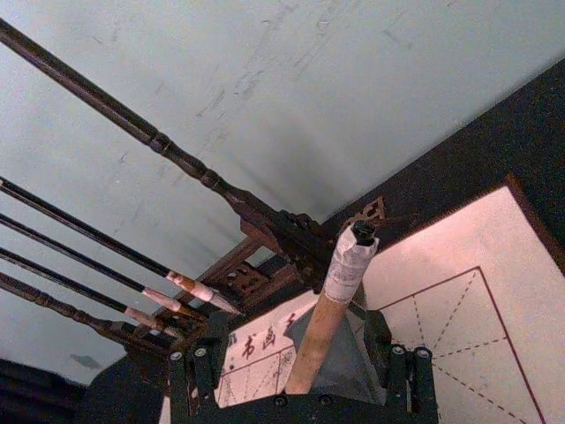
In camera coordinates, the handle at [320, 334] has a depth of 16cm.
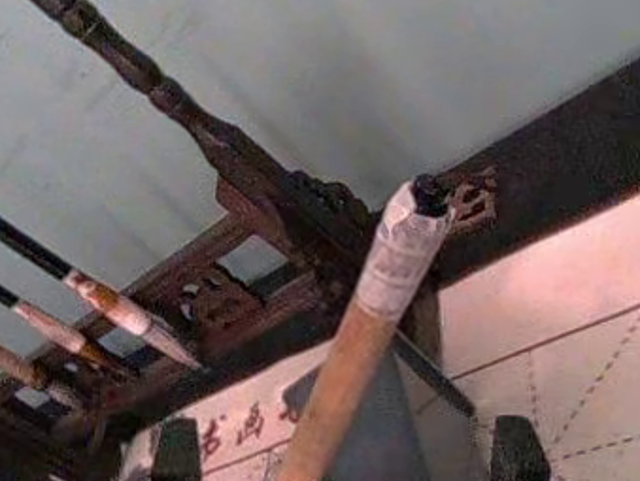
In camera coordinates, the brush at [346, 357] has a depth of 19cm.
